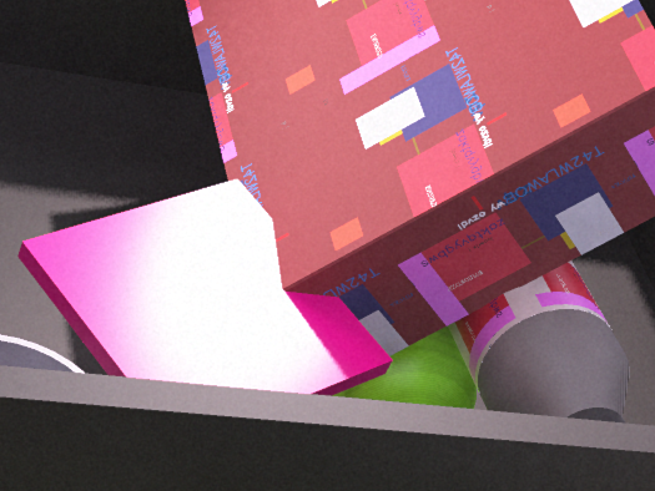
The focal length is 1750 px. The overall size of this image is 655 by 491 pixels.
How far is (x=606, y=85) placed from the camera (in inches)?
23.47

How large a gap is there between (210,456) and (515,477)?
3.59 inches

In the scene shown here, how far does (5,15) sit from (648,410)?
34.8 centimetres

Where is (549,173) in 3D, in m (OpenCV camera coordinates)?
(0.076, -0.025, 0.602)

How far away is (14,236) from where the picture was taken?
742mm

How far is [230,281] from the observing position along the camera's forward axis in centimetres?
61.0

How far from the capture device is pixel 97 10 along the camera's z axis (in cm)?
82.7

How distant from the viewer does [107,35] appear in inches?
32.96

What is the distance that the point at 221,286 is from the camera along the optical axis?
1.991ft

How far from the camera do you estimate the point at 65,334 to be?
0.706 metres

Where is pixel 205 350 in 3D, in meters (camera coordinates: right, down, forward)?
(-0.041, 0.035, 0.583)

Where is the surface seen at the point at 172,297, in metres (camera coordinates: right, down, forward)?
(-0.052, 0.018, 0.595)

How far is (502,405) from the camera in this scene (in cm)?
62.2

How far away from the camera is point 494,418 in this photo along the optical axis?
1.604 ft
